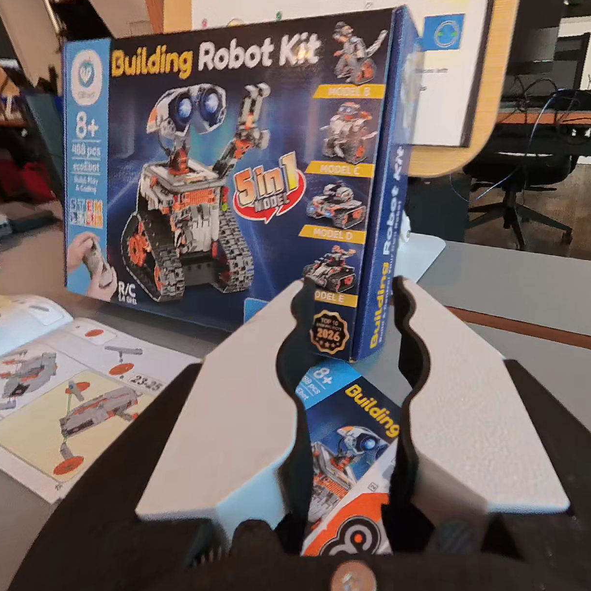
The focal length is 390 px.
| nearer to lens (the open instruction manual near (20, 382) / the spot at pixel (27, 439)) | spot at pixel (27, 439) |
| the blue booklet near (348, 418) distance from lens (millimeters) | 249 |
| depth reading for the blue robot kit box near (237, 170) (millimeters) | 304 |
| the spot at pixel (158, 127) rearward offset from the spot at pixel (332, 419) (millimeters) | 95 |
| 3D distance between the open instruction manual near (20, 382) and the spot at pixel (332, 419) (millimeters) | 240 |
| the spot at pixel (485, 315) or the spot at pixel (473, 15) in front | spot at pixel (473, 15) |
